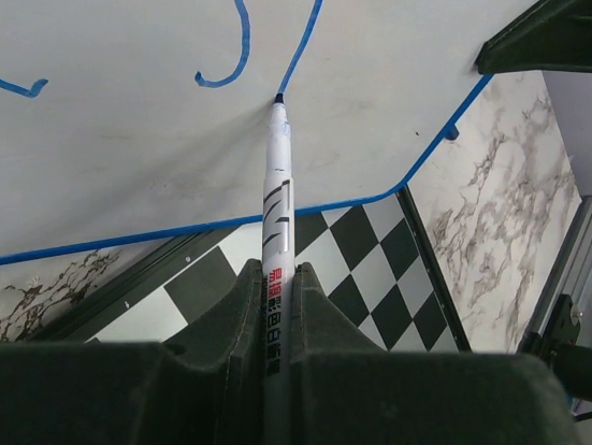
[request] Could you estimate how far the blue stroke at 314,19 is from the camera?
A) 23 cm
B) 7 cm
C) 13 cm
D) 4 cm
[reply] C
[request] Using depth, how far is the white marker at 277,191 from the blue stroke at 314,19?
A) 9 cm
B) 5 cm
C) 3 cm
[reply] B
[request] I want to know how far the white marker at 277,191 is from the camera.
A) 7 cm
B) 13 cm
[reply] B
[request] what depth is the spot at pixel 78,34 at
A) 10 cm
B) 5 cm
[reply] A
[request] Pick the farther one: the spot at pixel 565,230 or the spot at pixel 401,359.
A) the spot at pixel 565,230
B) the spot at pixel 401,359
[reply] A
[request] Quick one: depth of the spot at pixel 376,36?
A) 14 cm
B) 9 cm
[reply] A
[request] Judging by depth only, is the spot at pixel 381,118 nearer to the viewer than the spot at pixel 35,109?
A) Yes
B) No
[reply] B
